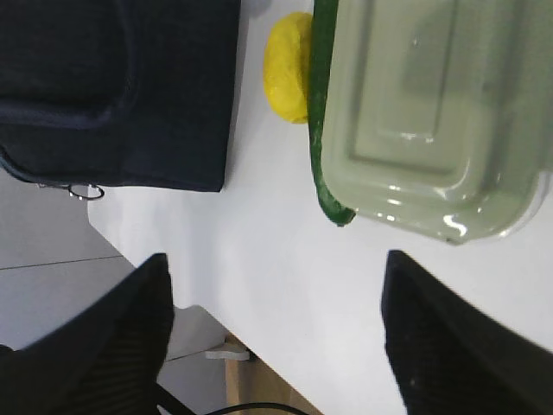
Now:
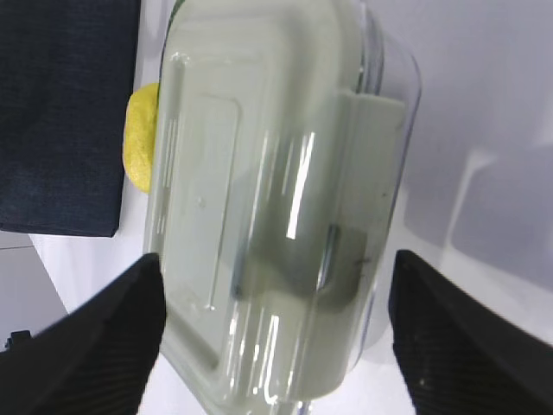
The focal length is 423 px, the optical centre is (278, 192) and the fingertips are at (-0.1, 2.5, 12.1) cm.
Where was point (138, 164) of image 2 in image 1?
[284, 84]
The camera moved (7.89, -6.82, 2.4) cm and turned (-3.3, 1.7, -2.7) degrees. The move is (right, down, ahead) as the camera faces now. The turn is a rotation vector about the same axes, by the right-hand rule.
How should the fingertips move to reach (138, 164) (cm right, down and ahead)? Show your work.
Match in image 1: (284, 84)
Lens distortion: small
Without the rotation = (284, 84) rotated by (3.3, -1.7, 2.7) degrees = (277, 58)
Shift in x = 277 - 138 = 139 px
Pixels from centre = 277 - 278 = -1 px
Depth = (focal length * move right - pixels from centre * move ahead) / shift = (423 * 7.89 - (-1) * 2.4) / 139 = (3337.47 - (-2.4)) / 139 = 3339.87 / 139 = 24.0 cm
Right of the camera = (x - centre x) * depth / focal length = (138 - 278) * 24.0 / 423 = -7.9 cm
Down from the camera = (y - centre y) * depth / focal length = (164 - 192) * 24.0 / 423 = -1.6 cm
From the fingertips = (right, down, depth) - fingertips = (-7.9, -1.6, 24.0) - (-0.1, 2.5, 12.1) = (-7.8, -4.1, 11.9) cm
Between the fingers? no
